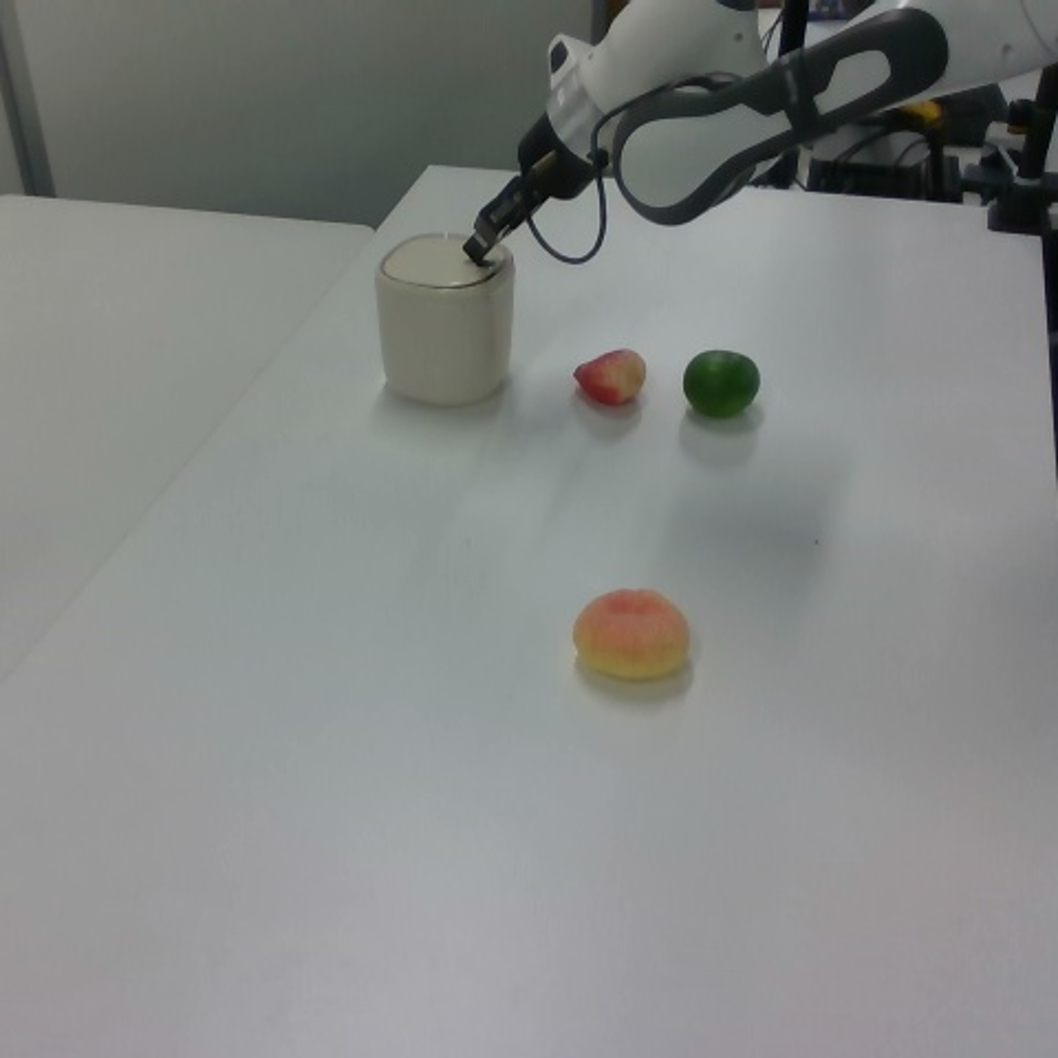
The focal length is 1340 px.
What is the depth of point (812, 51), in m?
0.967
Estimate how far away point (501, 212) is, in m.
1.239
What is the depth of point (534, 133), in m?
1.212
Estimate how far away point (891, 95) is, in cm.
94.5
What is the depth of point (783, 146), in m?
0.994
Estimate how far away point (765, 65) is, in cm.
109.1
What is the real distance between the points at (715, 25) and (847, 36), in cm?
14.2
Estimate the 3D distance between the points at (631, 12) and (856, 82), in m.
0.225
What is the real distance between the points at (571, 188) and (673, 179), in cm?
19.4
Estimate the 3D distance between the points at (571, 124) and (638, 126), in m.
0.129
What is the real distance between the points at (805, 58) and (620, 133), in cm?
15.5
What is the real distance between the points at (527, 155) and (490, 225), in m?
0.073
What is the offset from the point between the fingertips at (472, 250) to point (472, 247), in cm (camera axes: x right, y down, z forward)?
-0.1, 0.1, -1.6
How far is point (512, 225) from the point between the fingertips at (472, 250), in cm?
7.0
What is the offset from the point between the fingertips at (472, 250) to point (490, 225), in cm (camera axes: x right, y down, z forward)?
0.8, -0.3, -9.3
